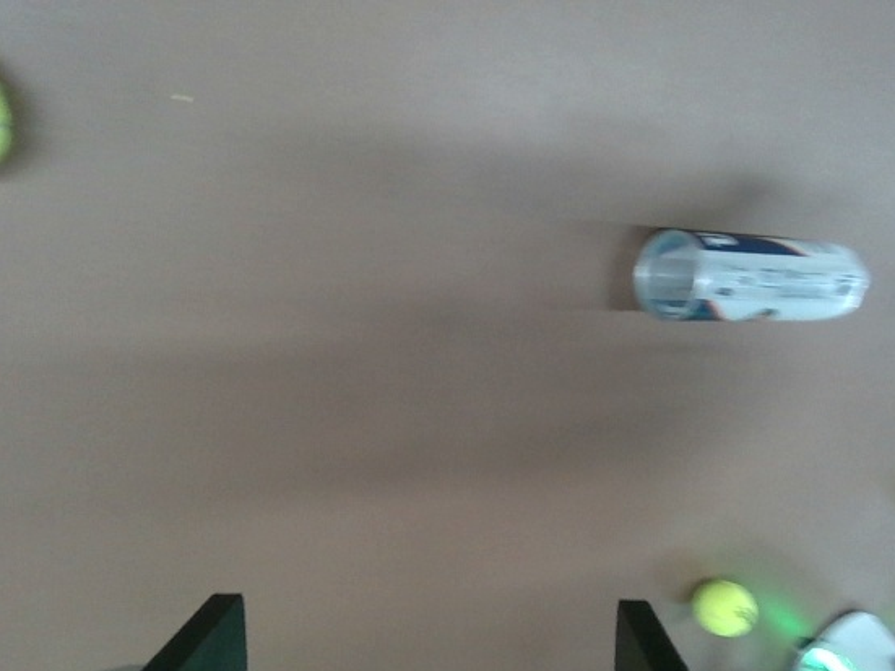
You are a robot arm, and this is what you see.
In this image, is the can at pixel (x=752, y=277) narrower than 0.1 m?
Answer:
yes
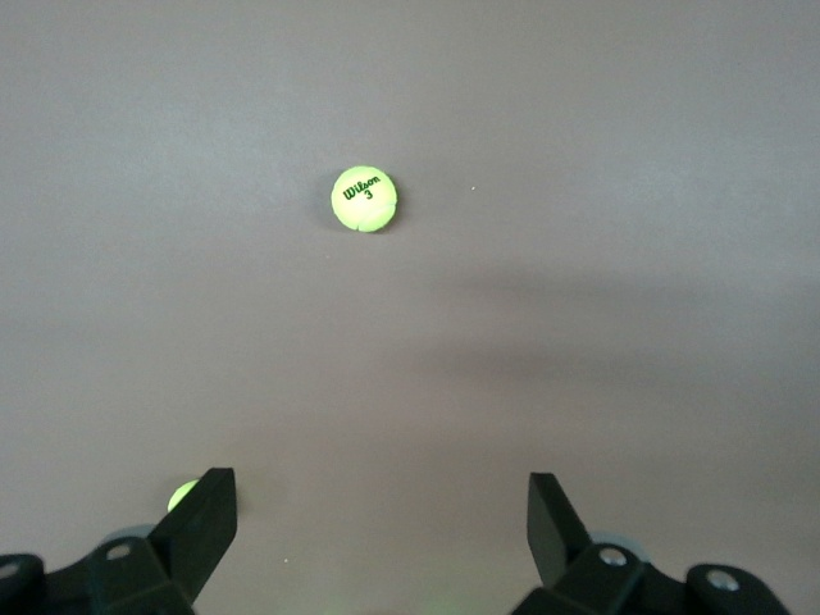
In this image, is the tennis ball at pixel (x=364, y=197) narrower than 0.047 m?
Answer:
no
